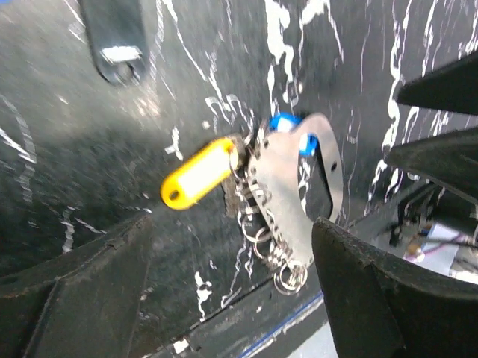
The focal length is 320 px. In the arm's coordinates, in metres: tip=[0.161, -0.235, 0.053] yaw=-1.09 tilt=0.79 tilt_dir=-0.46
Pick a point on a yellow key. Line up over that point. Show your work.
Yellow key: pixel (192, 180)
Where the gripper would land: (191, 194)
Gap right in the image ≈ 0.001 m
Gap up in the image ≈ 0.007 m
Image right, in the arm's axes = (cos(yaw), sin(yaw)) = (cos(-1.09), sin(-1.09)) = (0.462, -0.887)
Image up, in the arm's axes = (-sin(yaw), cos(yaw)) = (0.887, 0.462)
Move = gap right * image right + gap up * image up = 0.001 * (0.462, -0.887) + 0.007 * (0.887, 0.462) = (0.007, 0.002) m
New position = tip + move = (0.161, -0.235) + (0.007, 0.002) = (0.168, -0.233) m
Length of the move = sqrt(0.007^2 + 0.002^2) = 0.007 m
Lined up to begin with (within 0.02 m)? 0.007 < 0.02, so yes
